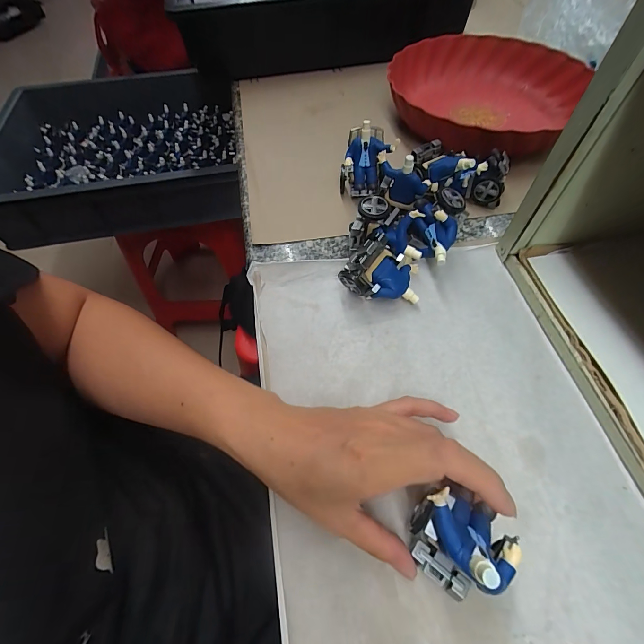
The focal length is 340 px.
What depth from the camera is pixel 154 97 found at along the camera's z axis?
839 mm

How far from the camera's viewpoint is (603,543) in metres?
0.199

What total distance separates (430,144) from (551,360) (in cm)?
23.3

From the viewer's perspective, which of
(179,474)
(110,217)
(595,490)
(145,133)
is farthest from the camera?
(145,133)

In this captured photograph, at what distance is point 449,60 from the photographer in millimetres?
468

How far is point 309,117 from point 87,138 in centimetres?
64.4

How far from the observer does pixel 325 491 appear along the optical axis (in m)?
0.174

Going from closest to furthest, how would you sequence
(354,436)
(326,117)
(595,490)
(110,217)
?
1. (354,436)
2. (595,490)
3. (326,117)
4. (110,217)

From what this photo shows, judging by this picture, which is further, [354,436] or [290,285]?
[290,285]

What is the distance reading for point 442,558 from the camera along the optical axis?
185mm

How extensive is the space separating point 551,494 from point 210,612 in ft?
0.838

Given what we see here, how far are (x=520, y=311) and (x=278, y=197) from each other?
1.141 feet

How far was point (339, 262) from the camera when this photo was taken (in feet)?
1.016

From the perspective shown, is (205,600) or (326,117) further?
(326,117)

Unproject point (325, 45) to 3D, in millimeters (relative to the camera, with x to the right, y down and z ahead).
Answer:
(5, -458, 561)

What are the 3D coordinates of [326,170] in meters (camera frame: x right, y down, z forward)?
(0.006, -0.216, 0.482)

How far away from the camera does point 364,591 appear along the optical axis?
0.189 metres

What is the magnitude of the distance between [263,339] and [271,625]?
0.244m

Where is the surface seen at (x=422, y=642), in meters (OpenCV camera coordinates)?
(0.053, 0.167, 0.177)

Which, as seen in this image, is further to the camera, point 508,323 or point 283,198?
point 283,198

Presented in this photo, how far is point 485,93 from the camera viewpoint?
0.495 m

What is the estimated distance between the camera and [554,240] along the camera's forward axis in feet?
0.954

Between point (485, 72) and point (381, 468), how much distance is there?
1.887 ft
